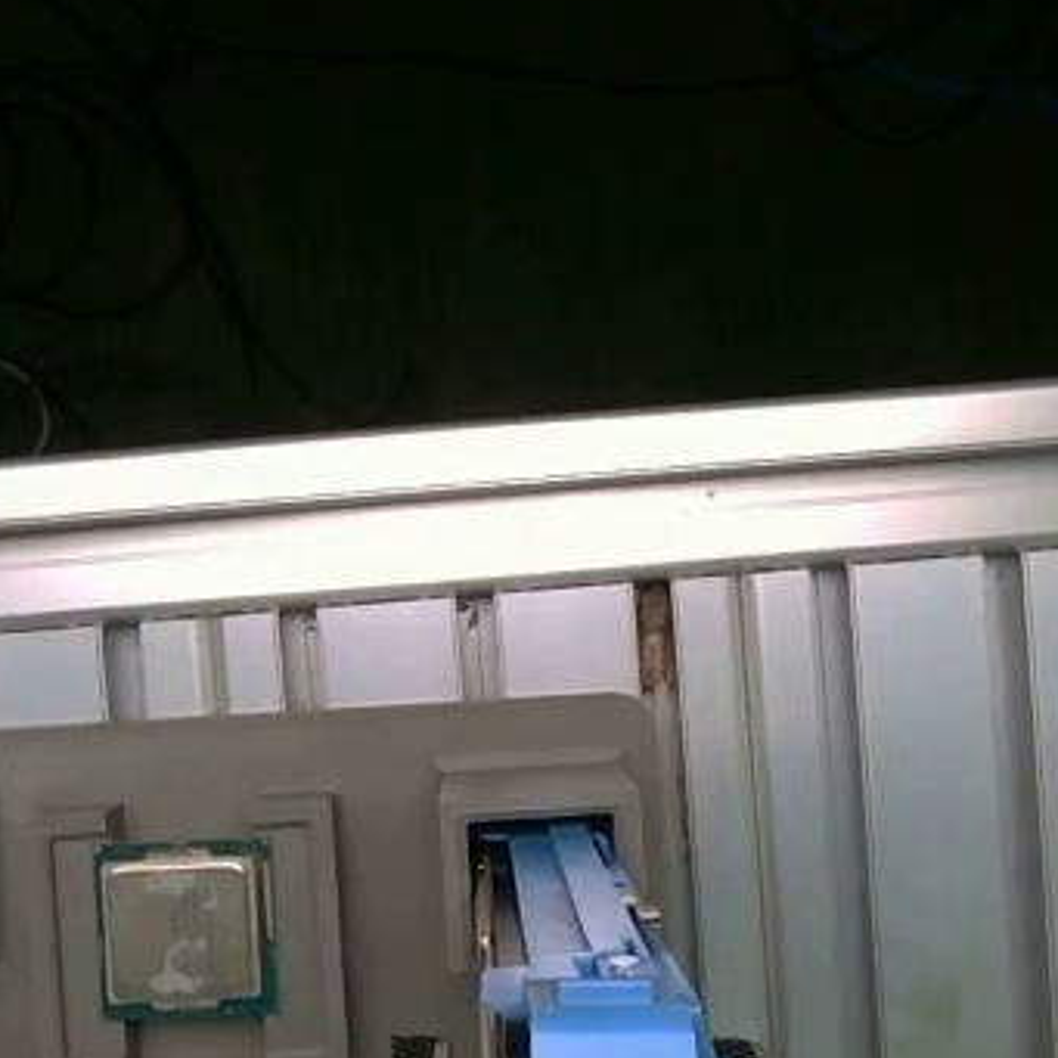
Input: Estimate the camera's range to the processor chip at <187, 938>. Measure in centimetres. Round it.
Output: ~25 centimetres.
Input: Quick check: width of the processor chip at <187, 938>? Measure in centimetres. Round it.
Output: ~3 centimetres.
